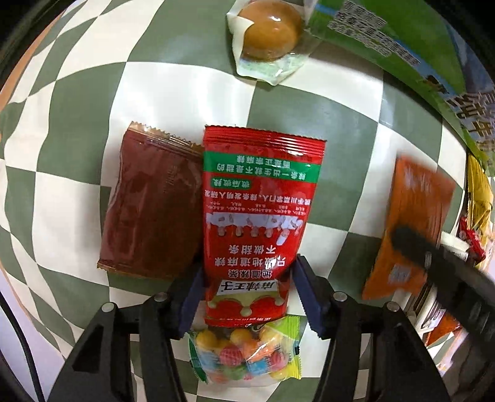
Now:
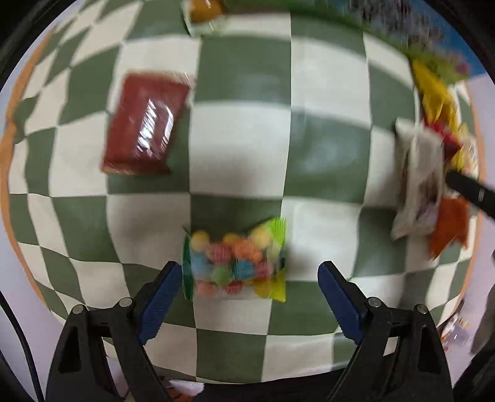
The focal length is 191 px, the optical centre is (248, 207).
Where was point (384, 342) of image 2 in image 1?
on the gripper
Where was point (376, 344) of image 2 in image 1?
on the gripper
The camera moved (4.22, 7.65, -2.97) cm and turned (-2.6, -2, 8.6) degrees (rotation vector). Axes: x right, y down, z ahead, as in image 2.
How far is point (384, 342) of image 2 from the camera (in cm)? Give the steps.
In image 1: it moves with the camera, so can't triangulate
Depth by eye: about 4.1 cm
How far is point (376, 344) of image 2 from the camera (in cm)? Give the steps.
In image 1: it moves with the camera, so can't triangulate
Depth by eye: about 4.2 cm
